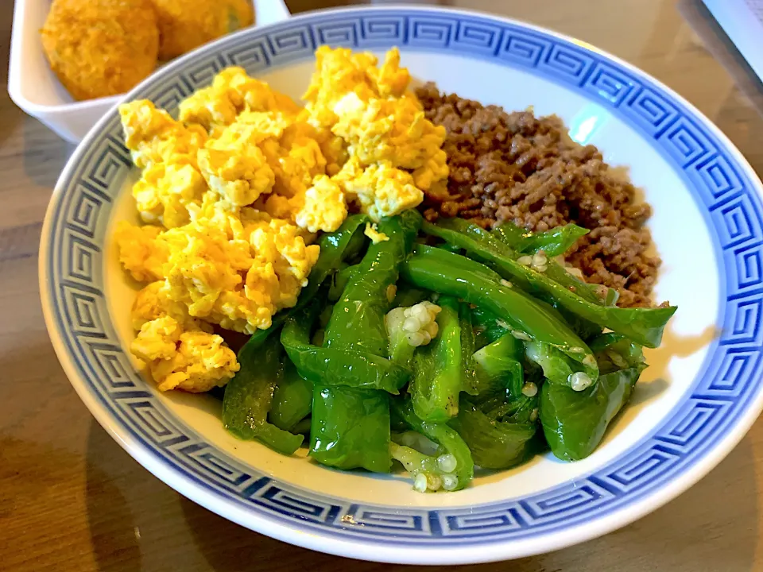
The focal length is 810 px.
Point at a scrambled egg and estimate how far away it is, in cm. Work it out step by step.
Pixel: (260, 199)
Edges: (131, 347), (403, 68)
Apparent size = sqrt((403 - 131)**2 + (347 - 68)**2) = 390 px
Real size ~ 11.1 cm
Distance from the camera = focal length * real size / apparent size = 810 * 11.1 / 390 = 23.1 cm
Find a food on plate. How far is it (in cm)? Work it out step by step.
Pixel: (377, 273)
Edges: (126, 146), (635, 380)
Apparent size = sqrt((635 - 126)**2 + (380 - 146)**2) = 560 px
Real size ~ 15.4 cm
Distance from the camera = focal length * real size / apparent size = 810 * 15.4 / 560 = 22.3 cm
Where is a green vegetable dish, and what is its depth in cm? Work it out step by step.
Pixel: (442, 353)
Edges: (235, 375), (661, 334)
Apparent size = sqrt((661 - 235)**2 + (375 - 334)**2) = 428 px
Real size ~ 11.3 cm
Distance from the camera = focal length * real size / apparent size = 810 * 11.3 / 428 = 21.4 cm
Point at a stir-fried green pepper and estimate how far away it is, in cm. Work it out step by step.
Pixel: (536, 280)
Edges: (426, 223), (660, 338)
Apparent size = sqrt((660 - 426)**2 + (338 - 223)**2) = 261 px
Real size ~ 7.0 cm
Distance from the camera = focal length * real size / apparent size = 810 * 7.0 / 261 = 21.7 cm
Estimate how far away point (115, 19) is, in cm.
29.2
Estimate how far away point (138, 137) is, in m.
0.234
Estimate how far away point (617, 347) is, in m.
0.222
